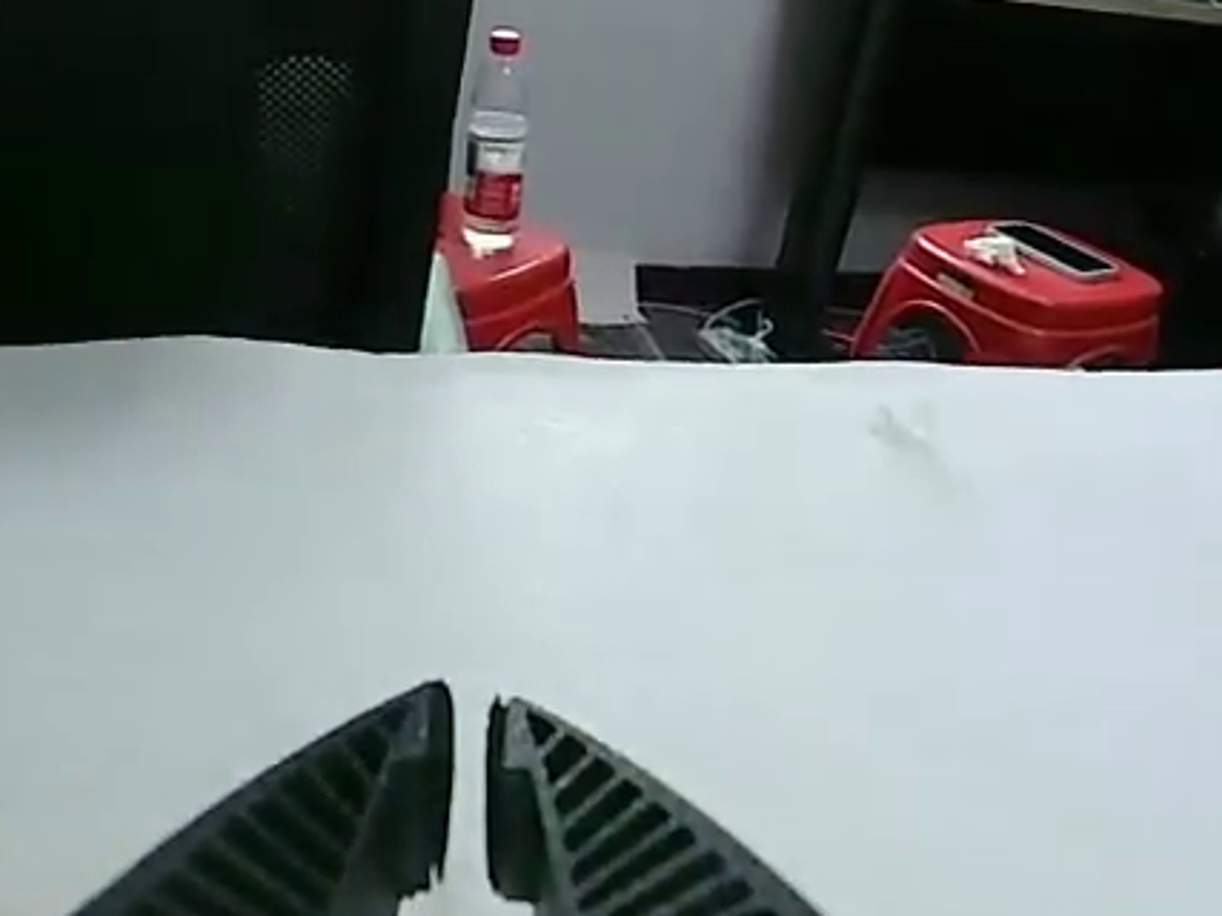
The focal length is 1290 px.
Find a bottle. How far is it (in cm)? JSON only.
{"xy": [496, 118], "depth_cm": 135.0}
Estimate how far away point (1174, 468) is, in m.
0.487
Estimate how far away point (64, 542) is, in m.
0.363
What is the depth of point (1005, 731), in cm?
34.4
